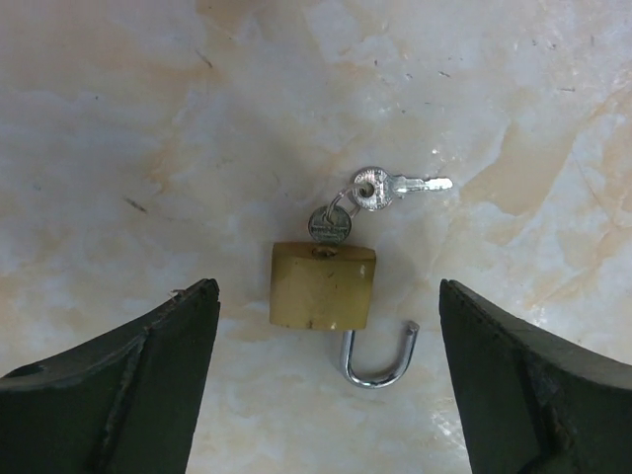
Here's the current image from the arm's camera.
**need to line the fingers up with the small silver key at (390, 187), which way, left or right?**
right

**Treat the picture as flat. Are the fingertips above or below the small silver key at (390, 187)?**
below

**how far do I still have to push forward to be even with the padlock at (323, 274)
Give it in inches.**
0.2 inches

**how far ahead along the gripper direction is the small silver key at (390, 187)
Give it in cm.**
2.9 centimeters

